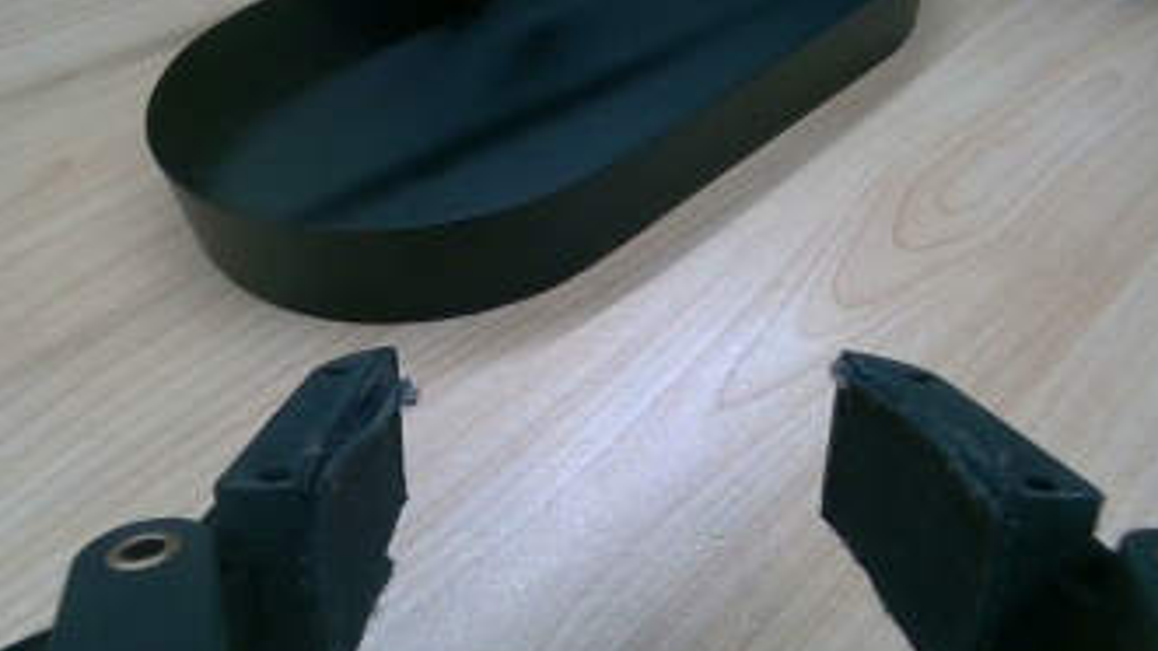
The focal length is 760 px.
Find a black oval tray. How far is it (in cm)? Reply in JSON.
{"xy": [327, 264], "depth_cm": 18.2}
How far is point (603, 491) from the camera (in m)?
0.160
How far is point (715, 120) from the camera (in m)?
0.209
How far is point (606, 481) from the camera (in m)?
0.162
